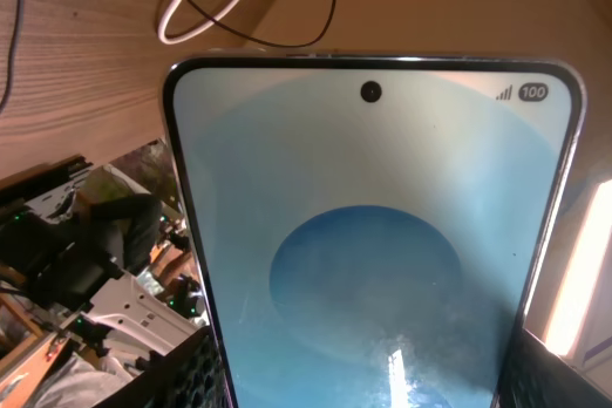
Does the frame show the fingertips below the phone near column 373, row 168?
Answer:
yes
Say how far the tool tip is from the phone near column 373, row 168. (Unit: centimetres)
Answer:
5.0 centimetres
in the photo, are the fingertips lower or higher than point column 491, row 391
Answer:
higher
